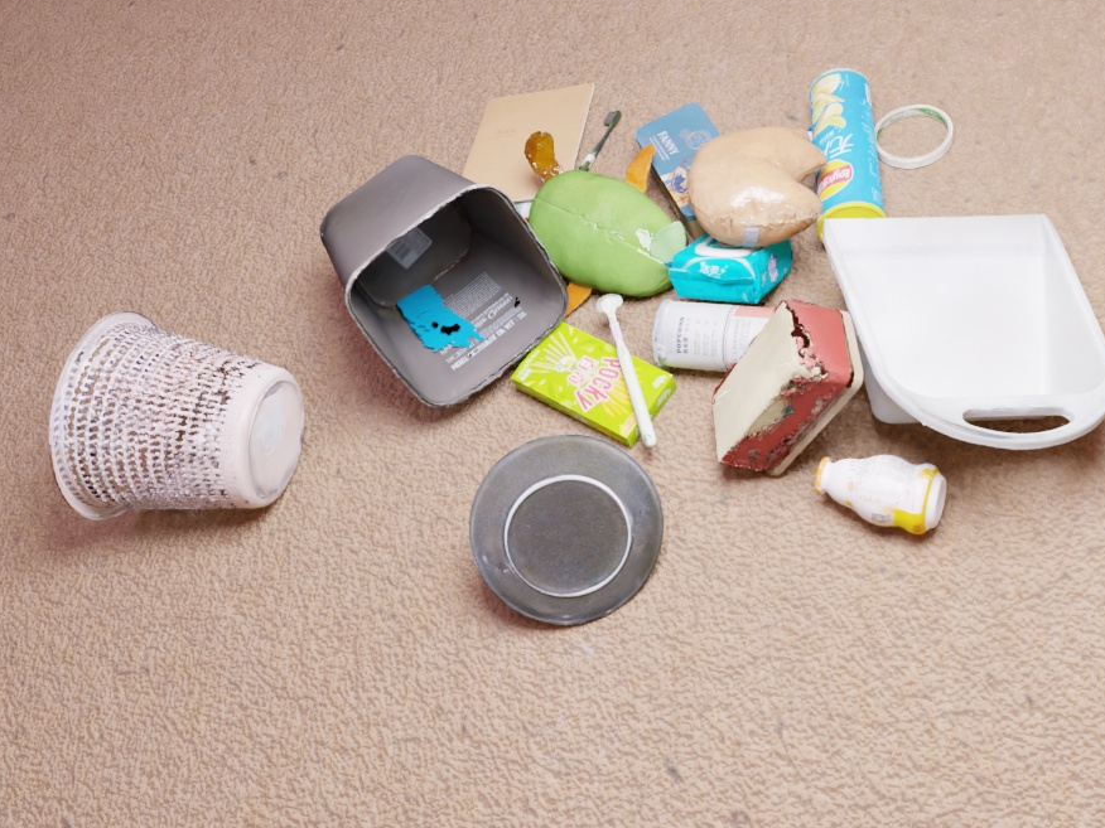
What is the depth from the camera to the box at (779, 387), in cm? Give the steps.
Edge pixels: (843, 312), (731, 467)
Actual size across the line of sight ~ 17.2 cm
Apparent size = sqrt((843 - 731)**2 + (467 - 312)**2) = 191 px
Focal length ~ 1160 px
Depth = focal length * actual size / apparent size = 1160 * 17.2 / 191 = 104.5 cm
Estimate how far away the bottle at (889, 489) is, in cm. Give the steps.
Edge pixels: (815, 474), (944, 504)
Actual size across the line of sight ~ 11.6 cm
Apparent size = sqrt((944 - 815)**2 + (504 - 474)**2) = 132 px
Depth = focal length * actual size / apparent size = 1160 * 11.6 / 132 = 101.9 cm
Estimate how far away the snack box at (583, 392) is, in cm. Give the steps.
Edge pixels: (531, 350), (656, 413)
Actual size across the line of sight ~ 14.5 cm
Apparent size = sqrt((656 - 531)**2 + (413 - 350)**2) = 140 px
Depth = focal length * actual size / apparent size = 1160 * 14.5 / 140 = 120.1 cm
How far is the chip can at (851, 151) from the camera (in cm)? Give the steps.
Edge pixels: (840, 68), (850, 217)
Actual size across the line of sight ~ 16.1 cm
Apparent size = sqrt((850 - 840)**2 + (217 - 68)**2) = 149 px
Depth = focal length * actual size / apparent size = 1160 * 16.1 / 149 = 125.3 cm
